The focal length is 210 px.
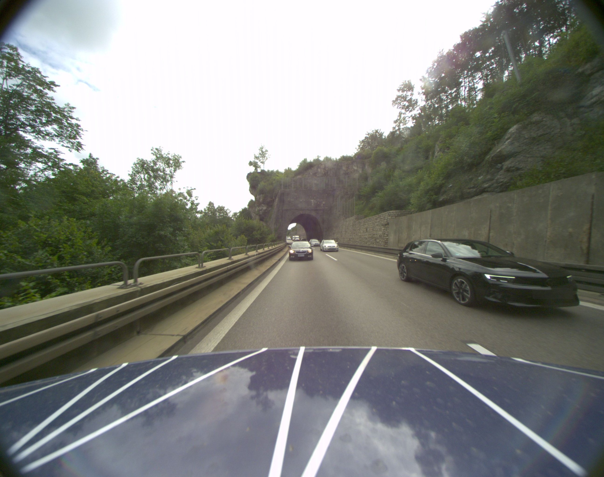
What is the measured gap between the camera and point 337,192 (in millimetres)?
52384

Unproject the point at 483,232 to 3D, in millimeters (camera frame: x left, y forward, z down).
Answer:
(-7478, 8781, -350)

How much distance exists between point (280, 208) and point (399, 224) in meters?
40.1

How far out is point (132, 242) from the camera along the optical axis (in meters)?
12.1

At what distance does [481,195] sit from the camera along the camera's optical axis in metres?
12.8

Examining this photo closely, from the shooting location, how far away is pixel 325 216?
52762 mm

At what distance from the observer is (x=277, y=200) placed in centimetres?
5602

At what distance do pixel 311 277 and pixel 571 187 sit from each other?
8448 mm

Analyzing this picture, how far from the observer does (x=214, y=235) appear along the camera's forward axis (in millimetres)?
22394

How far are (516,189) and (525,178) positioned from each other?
2.92ft

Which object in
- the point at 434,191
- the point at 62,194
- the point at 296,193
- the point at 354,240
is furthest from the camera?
the point at 296,193

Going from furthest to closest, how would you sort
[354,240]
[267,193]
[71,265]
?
1. [267,193]
2. [354,240]
3. [71,265]

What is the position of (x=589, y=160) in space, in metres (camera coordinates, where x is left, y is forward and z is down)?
(-10.54, 7.80, -2.96)

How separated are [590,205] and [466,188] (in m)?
8.42

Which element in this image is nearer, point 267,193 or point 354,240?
point 354,240

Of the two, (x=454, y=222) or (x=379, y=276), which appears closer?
(x=379, y=276)

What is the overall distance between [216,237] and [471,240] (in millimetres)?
21184

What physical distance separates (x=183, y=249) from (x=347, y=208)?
29.6 m

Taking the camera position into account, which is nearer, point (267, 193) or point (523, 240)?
point (523, 240)

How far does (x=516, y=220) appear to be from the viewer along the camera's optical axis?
746cm

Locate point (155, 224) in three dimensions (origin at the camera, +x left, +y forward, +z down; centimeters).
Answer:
(904, 1295, -99)

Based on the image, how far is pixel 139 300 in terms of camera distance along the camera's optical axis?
3199 millimetres

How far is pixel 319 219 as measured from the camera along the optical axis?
52.7 m
